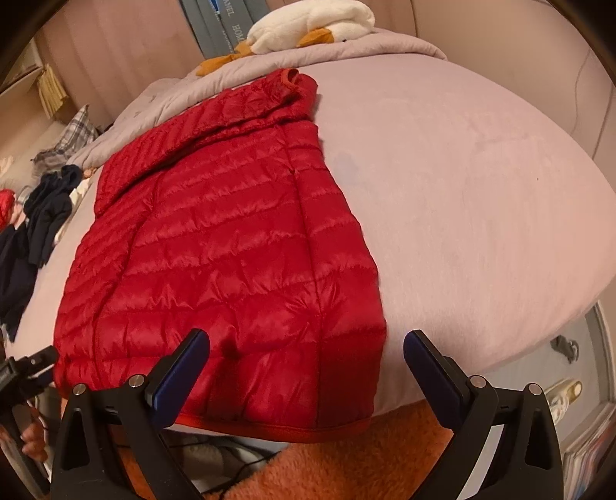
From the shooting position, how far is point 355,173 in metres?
0.197

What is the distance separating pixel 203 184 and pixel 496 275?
263 millimetres

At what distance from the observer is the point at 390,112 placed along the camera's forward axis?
10.14 inches

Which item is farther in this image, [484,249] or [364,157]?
[364,157]

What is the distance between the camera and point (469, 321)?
114mm

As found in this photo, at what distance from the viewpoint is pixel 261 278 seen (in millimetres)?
141

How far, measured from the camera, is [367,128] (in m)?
0.240

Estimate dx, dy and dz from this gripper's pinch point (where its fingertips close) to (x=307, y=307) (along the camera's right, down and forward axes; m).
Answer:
(-0.001, -0.013, -0.004)

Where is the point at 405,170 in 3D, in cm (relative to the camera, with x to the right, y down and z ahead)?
(8.8, -8.4, 18.7)

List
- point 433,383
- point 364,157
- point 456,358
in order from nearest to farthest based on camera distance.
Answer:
point 433,383, point 456,358, point 364,157

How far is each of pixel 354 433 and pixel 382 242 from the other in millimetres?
118

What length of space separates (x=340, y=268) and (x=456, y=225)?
0.095 m

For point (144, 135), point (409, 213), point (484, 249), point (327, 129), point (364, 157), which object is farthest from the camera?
point (144, 135)

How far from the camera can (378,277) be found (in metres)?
0.141

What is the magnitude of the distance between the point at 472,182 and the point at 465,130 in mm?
113

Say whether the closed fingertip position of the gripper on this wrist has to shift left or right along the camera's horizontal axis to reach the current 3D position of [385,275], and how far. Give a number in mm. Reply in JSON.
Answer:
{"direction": "right", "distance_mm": 47}

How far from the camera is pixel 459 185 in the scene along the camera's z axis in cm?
16.5

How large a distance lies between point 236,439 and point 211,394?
1.670 feet

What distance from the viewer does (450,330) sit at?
0.115 meters

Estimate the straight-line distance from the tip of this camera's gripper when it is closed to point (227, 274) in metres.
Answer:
0.065

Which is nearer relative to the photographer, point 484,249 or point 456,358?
point 456,358

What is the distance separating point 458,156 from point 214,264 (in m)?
0.244

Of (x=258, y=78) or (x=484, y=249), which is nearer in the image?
(x=484, y=249)

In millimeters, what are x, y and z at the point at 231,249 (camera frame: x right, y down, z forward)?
(-54, -11, 162)

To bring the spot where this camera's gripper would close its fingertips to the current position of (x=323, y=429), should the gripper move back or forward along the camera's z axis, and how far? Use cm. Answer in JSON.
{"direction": "back", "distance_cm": 3.8}

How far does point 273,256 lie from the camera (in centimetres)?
14.8

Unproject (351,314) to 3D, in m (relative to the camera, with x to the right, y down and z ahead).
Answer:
(0.023, 0.025, 0.119)
